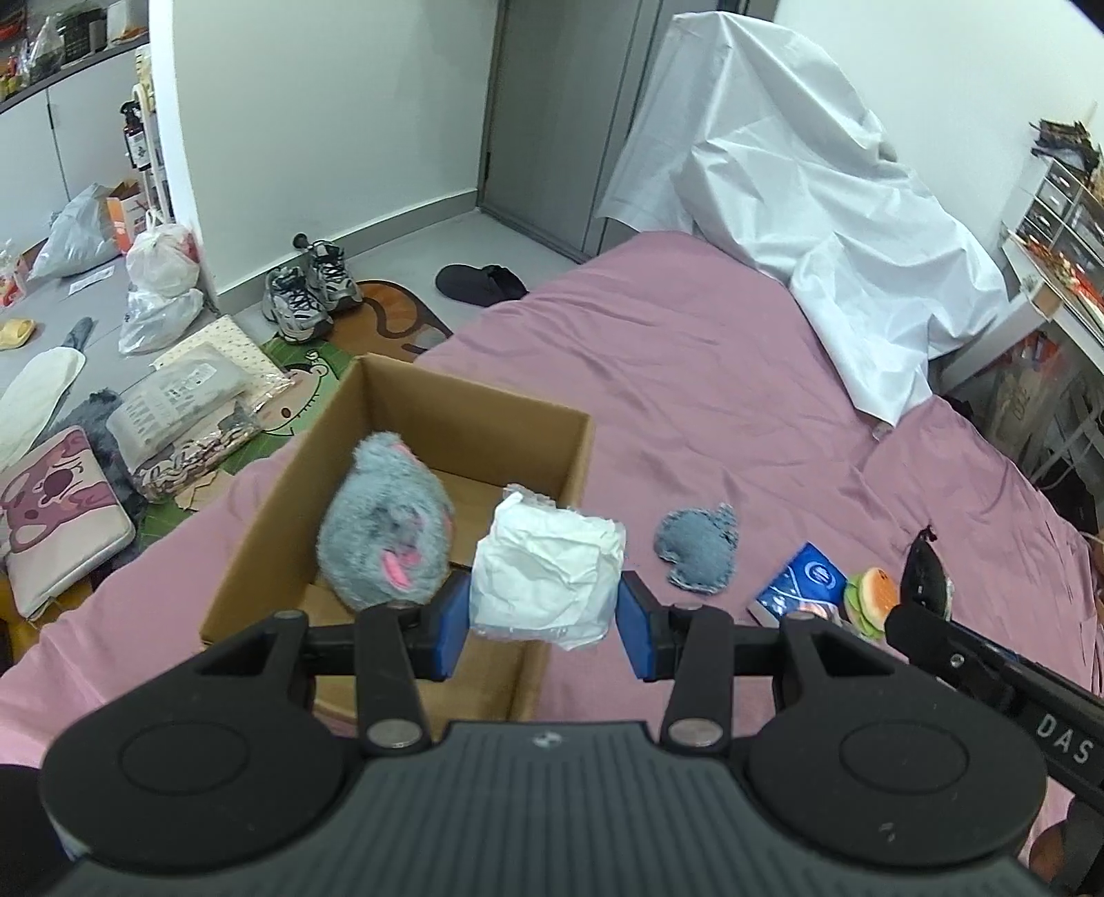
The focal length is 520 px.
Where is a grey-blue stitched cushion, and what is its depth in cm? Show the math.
Pixel: (696, 549)
Endpoints: (692, 507), (703, 594)
Apparent size = sqrt((703 - 692)^2 + (594 - 507)^2) = 88 px
Actual size: about 6.3 cm
Depth = focal length * actual size / apparent size = 520 * 6.3 / 88 = 37.2 cm
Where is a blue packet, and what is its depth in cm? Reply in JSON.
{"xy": [800, 579], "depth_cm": 32.8}
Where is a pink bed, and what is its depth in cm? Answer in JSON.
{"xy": [691, 372], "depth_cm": 48.1}
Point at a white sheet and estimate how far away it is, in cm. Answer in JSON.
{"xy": [815, 228], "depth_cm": 64.2}
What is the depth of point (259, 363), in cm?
99.8
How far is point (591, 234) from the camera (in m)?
1.386
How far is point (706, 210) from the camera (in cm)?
64.7
